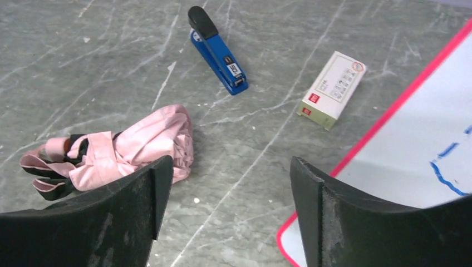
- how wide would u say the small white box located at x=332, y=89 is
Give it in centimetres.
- approx. 5.5 cm
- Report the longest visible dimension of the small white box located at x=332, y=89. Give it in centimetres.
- approx. 11.6 cm
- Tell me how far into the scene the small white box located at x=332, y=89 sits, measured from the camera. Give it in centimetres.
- approx. 34.5 cm
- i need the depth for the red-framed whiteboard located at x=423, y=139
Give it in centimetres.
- approx. 18.1 cm
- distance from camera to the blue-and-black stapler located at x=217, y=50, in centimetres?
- approx. 36.5 cm
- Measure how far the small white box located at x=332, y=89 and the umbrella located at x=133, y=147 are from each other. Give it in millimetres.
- approx. 276 mm
